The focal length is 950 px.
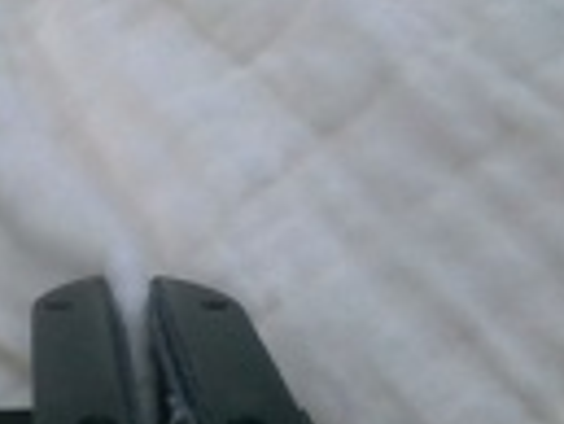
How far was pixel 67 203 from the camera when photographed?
0.100 meters

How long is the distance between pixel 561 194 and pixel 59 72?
0.064 metres

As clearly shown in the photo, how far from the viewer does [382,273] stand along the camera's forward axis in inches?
3.87

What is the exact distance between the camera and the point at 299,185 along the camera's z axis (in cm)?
10.3

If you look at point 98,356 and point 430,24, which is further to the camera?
point 430,24

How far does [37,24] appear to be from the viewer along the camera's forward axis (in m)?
0.120

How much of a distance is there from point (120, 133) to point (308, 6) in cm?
3.7

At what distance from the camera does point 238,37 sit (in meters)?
0.118

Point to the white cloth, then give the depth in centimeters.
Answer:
(343, 59), 11.6 centimeters

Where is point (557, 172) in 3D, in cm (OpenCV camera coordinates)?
(3.3, -0.4, 13.2)

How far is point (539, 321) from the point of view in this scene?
114 mm

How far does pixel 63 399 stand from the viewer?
0.076m

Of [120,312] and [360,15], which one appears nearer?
[120,312]

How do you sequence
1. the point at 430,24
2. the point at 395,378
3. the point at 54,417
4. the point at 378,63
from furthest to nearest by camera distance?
the point at 430,24, the point at 378,63, the point at 395,378, the point at 54,417

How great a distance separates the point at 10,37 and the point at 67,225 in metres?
0.032

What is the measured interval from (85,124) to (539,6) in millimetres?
69

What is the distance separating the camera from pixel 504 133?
0.434 ft

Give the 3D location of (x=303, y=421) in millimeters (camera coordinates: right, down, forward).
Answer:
(2, 17, 77)
